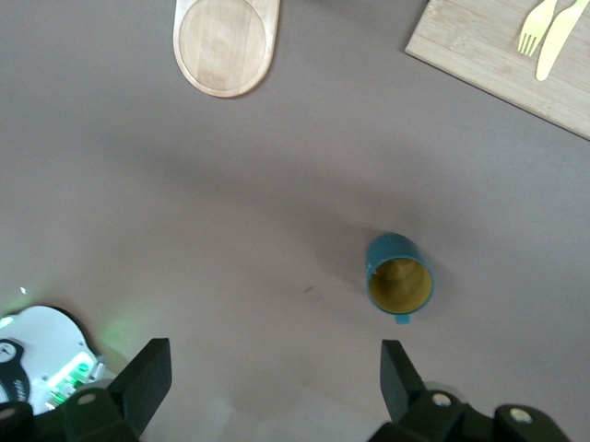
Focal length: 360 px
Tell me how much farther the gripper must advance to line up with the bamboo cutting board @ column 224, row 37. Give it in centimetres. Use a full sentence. Counting only the direction the gripper points, the bamboo cutting board @ column 224, row 37 is ahead of the jaw tips by 33.4 centimetres.
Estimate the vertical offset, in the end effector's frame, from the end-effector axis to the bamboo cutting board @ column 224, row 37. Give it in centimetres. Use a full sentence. The gripper's vertical error to the bamboo cutting board @ column 224, row 37, expressed in its own frame, is 28.4 centimetres up.
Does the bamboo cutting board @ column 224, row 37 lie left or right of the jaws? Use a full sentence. In this image, the bamboo cutting board @ column 224, row 37 sits on the gripper's left.
